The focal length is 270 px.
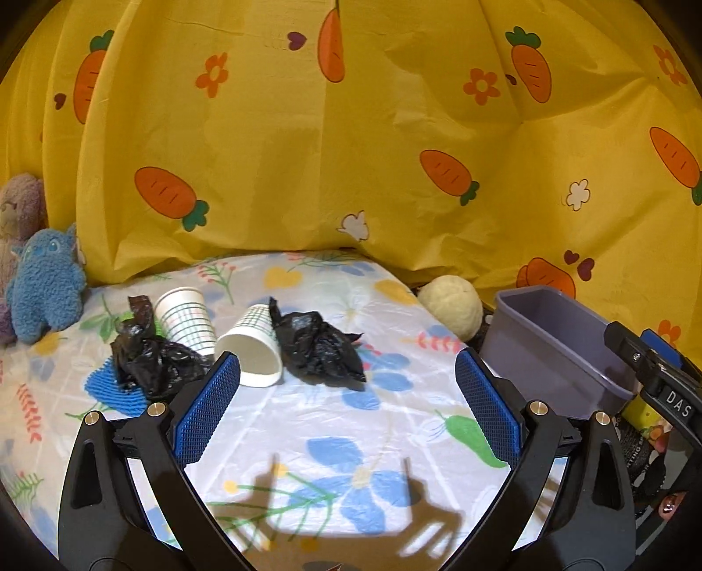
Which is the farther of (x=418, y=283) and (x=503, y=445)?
(x=418, y=283)

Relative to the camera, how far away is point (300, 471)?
173 mm

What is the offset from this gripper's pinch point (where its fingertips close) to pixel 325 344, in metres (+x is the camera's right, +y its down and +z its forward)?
(-0.021, 0.026, 0.119)

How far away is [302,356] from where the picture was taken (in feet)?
0.803

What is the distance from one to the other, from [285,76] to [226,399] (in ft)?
1.262

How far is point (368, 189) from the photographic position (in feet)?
1.452

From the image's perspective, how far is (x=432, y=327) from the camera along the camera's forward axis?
35.7 cm

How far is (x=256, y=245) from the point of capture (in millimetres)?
461

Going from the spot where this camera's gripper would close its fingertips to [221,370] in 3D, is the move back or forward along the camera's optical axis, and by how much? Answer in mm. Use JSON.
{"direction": "back", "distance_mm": 39}

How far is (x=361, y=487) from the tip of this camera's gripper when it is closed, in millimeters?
134

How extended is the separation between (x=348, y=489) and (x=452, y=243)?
0.556 meters

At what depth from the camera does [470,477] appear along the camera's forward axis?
0.166 m

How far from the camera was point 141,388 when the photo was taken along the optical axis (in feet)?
0.572

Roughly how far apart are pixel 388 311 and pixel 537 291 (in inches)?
10.21

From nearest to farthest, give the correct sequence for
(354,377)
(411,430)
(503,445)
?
(503,445), (411,430), (354,377)

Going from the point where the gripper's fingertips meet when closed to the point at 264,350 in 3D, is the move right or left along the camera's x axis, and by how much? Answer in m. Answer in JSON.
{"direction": "left", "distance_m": 0.077}

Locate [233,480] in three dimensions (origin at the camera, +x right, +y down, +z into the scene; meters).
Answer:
(-0.090, 0.159, 0.153)

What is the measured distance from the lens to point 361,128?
39.6 centimetres

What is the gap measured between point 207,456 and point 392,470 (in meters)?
0.157

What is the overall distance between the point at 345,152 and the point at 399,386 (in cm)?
32.7

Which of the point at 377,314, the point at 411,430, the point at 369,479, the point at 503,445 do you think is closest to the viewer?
the point at 503,445

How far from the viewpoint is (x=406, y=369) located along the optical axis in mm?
288

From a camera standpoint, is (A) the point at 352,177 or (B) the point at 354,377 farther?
(A) the point at 352,177

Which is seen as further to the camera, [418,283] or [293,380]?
[418,283]

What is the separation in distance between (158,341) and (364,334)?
242 millimetres

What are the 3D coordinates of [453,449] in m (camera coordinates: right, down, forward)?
(0.096, 0.154, 0.195)

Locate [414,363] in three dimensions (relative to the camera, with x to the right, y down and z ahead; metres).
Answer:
(0.079, 0.098, 0.297)
